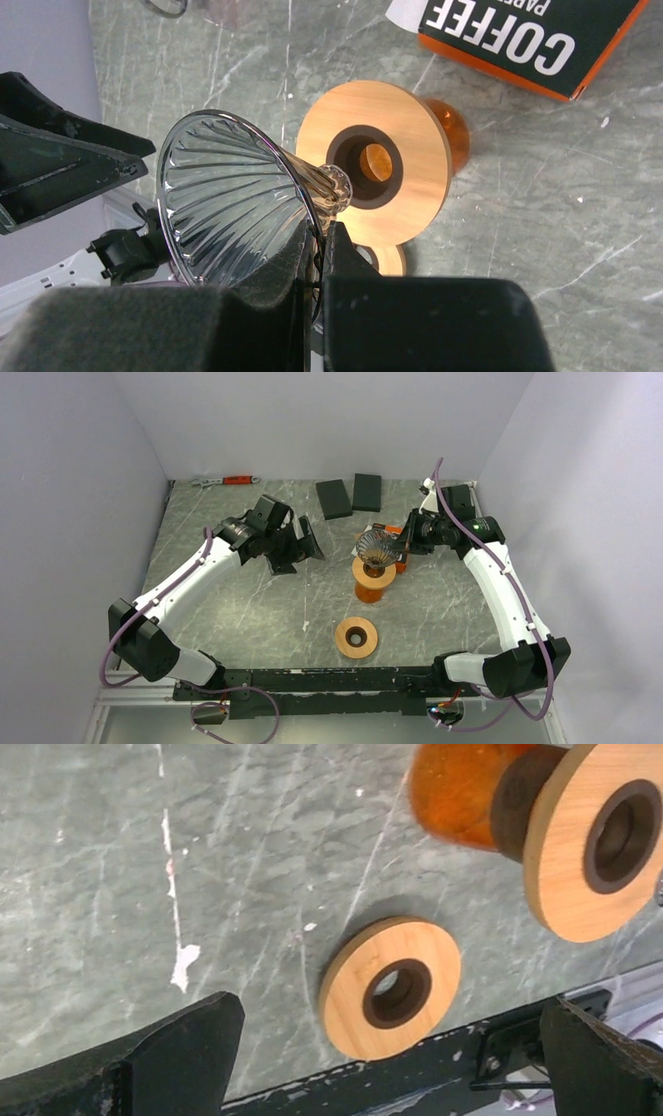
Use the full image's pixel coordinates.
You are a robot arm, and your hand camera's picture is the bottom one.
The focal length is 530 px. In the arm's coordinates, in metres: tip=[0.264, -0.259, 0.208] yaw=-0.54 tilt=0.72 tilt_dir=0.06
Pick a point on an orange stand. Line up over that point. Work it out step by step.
Orange stand: at (613, 758)
Going straight down, the gripper lands at: (192, 834)
Error right in the image ≈ 0.157 m
Error up in the image ≈ 0.046 m
Image right, in the arm's axes = (cos(yaw), sin(yaw)) = (cos(-0.54), sin(-0.54)) = (0.858, -0.514)
Image up, in the arm's axes = (-sin(yaw), cos(yaw)) = (0.514, 0.858)
Move = error right · image right + error up · image up = 0.157 · (0.858, -0.514) + 0.046 · (0.514, 0.858) = (0.158, -0.041) m
New position = tip + move = (0.264, -0.259) + (0.158, -0.041) = (0.422, -0.300) m
Distance to move = √(0.158² + (-0.041)²) = 0.163 m
Already lined up (within 0.02 m)? 0.163 ≥ 0.02, so no
